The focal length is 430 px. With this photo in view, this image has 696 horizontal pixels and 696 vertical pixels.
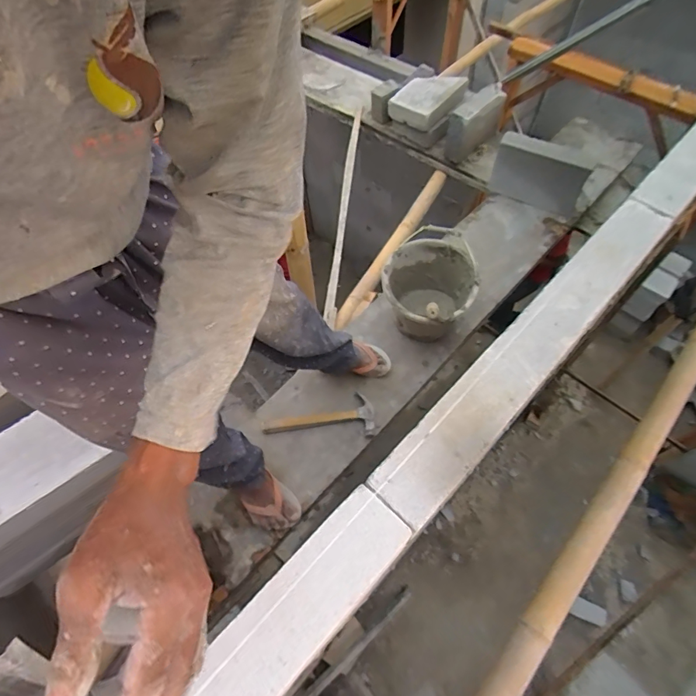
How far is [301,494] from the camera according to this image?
1126mm

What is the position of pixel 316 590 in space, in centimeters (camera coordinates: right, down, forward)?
(-3.1, 23.4, 41.1)

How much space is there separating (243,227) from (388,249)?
1423 millimetres

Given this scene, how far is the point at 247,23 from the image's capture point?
207 mm

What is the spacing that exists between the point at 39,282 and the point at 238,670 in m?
0.373

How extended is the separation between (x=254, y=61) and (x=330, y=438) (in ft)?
3.433

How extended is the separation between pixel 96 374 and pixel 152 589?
1.128 ft

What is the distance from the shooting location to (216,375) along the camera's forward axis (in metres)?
0.314

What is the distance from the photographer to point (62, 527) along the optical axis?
1.037 m

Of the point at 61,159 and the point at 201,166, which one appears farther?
the point at 201,166

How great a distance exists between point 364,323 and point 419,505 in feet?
3.255

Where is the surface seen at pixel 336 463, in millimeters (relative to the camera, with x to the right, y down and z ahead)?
(-32, 315, 1154)

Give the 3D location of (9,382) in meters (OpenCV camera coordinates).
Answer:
(-0.384, 0.039, 0.481)

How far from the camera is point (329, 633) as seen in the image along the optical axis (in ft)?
1.280

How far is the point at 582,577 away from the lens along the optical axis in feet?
3.586

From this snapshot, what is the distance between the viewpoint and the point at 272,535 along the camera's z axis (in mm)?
1048

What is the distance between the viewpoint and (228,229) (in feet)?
1.010

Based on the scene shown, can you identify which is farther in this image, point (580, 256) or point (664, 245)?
point (664, 245)

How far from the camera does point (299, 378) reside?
1288 millimetres

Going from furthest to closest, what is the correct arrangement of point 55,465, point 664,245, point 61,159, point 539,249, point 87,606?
point 664,245 > point 539,249 > point 55,465 > point 87,606 > point 61,159

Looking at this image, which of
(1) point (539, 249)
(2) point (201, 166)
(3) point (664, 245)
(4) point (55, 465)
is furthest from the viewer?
(3) point (664, 245)

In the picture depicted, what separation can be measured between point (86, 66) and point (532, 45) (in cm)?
209.6
